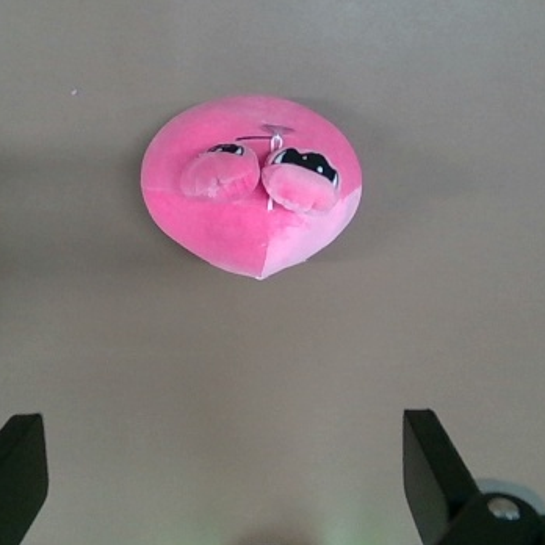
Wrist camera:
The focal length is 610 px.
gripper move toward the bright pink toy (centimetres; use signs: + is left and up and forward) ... -0.3, 4.6, 25.2
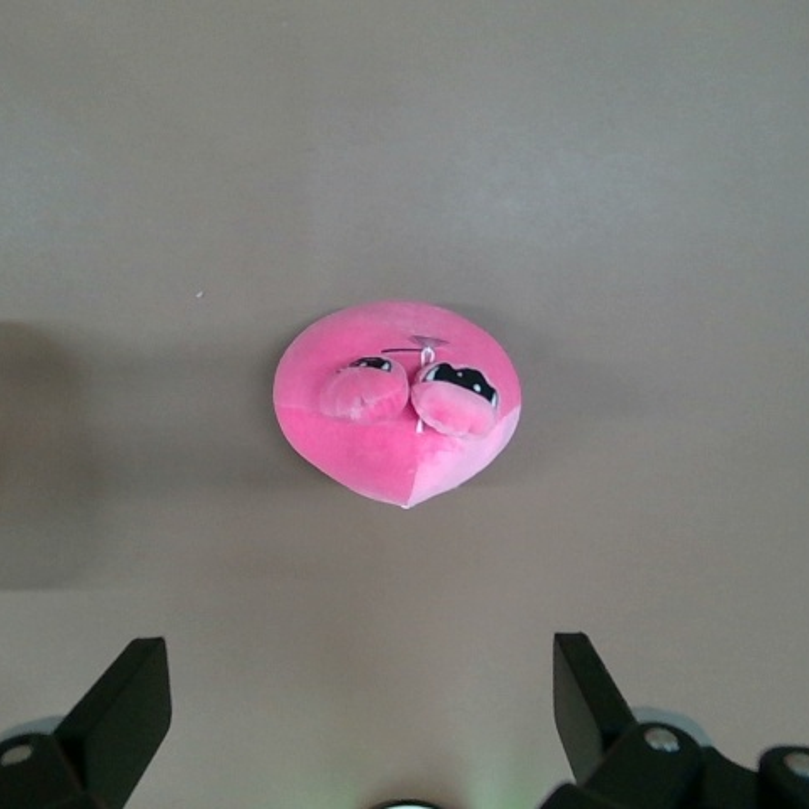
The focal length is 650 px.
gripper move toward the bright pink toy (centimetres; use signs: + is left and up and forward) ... -0.7, 4.1, 22.8
